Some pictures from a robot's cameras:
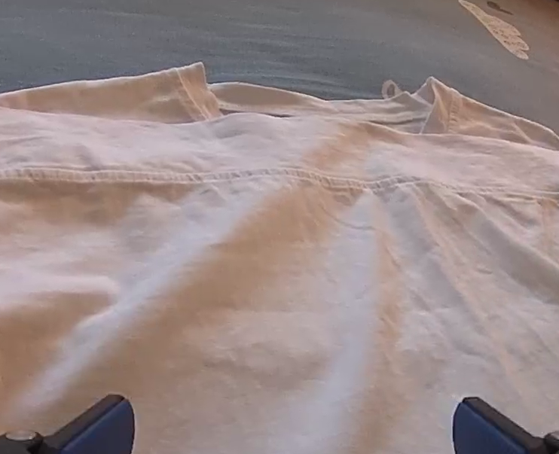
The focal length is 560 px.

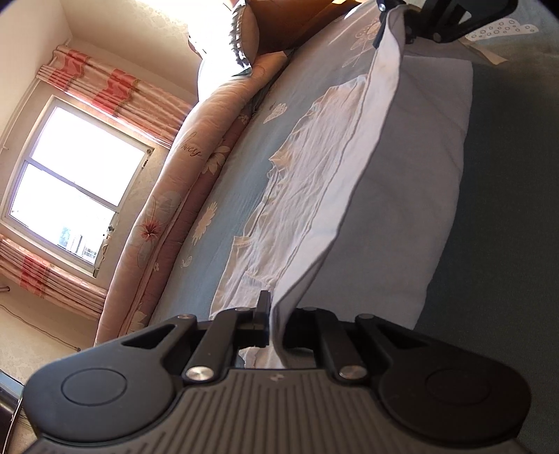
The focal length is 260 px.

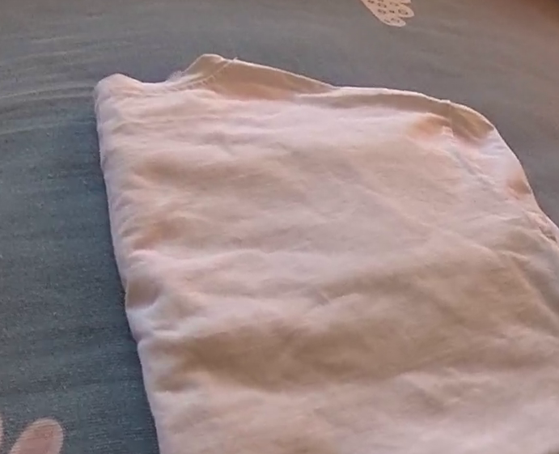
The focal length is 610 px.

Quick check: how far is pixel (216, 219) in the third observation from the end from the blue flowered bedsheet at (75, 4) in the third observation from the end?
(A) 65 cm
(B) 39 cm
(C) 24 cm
C
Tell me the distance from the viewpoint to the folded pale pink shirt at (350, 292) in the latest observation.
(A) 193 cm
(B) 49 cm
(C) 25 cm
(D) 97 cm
C
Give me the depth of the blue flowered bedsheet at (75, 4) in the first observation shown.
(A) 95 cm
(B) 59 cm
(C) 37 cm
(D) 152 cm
C
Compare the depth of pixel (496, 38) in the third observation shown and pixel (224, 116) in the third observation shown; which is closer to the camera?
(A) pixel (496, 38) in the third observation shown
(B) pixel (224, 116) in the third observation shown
B
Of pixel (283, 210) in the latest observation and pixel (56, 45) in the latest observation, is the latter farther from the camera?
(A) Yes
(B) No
A
